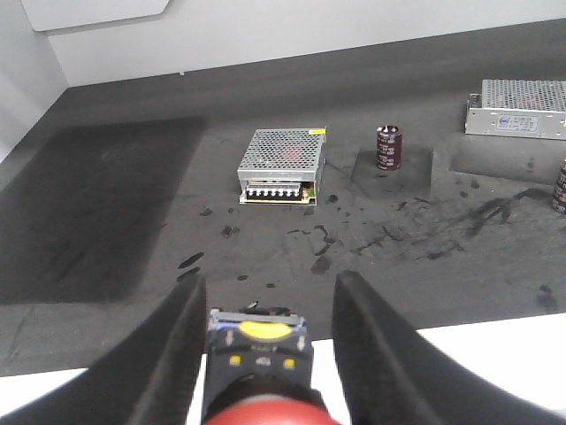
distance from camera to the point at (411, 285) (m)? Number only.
0.40
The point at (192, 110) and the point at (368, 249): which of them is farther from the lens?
point at (192, 110)
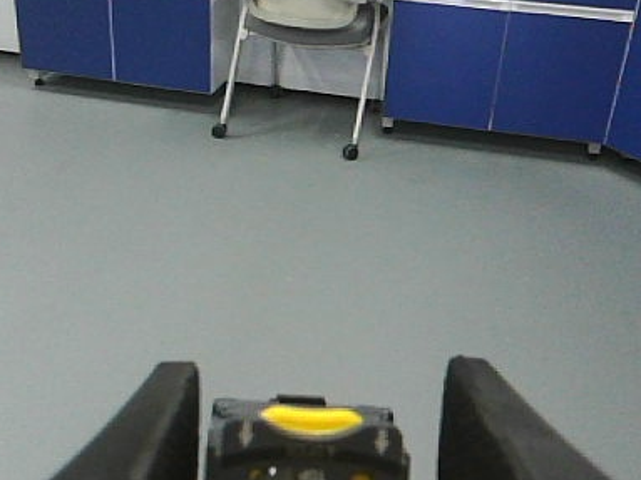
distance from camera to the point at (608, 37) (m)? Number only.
2.82
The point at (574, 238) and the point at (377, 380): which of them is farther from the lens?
point at (574, 238)
